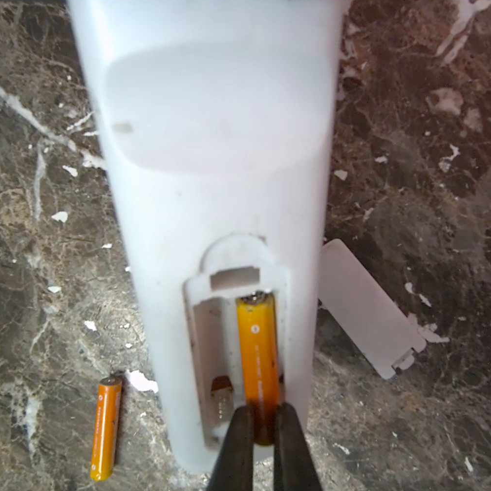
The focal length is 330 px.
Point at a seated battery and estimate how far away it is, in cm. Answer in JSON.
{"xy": [257, 352], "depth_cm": 8.6}
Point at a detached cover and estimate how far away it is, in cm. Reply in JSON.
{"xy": [363, 305], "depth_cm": 15.3}
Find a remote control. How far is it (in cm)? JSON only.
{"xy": [217, 133], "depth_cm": 6.2}
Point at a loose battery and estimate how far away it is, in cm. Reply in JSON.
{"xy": [105, 431], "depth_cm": 15.9}
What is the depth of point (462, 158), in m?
0.156
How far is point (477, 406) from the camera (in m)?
0.153
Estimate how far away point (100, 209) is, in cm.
17.0
